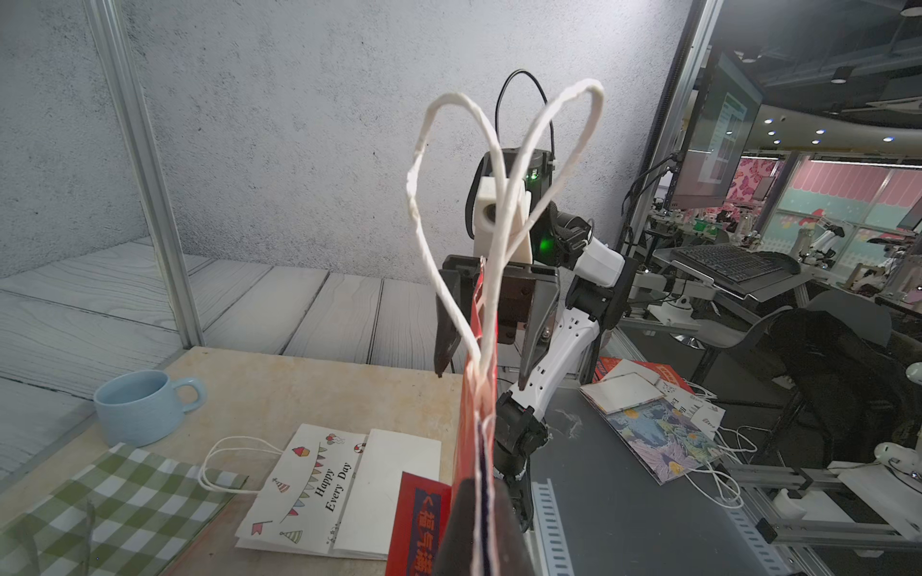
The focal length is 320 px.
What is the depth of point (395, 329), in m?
0.800
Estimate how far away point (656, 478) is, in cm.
63.4
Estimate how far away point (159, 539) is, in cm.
42.1
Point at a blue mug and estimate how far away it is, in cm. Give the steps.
Location: (142, 411)
Edge pixels: (141, 370), (162, 437)
Size in the image = √((162 - 141)² + (437 - 370)²) = 70 px
Actual size ≈ 11.4 cm
Depth = focal length · actual size / size in the image = 320 · 11.4 / 70 = 52.1 cm
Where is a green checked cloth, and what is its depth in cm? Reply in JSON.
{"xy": [123, 517], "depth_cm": 43.2}
